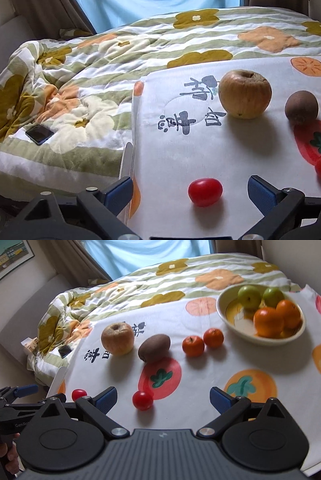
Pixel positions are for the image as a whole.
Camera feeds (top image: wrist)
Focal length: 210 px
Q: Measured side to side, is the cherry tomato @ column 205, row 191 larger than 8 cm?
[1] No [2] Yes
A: 1
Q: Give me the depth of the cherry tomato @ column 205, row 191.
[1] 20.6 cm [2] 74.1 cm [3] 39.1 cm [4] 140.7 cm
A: 1
